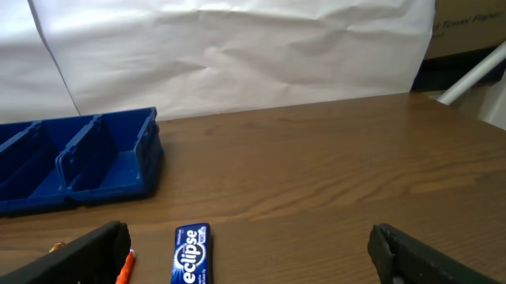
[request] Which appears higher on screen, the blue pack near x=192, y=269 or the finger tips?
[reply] the finger tips
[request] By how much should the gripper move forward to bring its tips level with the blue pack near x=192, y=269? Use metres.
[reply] 0.087
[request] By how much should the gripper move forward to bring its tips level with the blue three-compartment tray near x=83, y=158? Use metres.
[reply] 0.238
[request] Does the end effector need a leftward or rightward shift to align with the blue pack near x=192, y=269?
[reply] left
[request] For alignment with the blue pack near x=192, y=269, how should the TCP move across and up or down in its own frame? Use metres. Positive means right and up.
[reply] -0.059, -0.150
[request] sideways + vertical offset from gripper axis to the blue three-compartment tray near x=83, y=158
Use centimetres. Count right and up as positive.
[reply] -24.7, -12.0
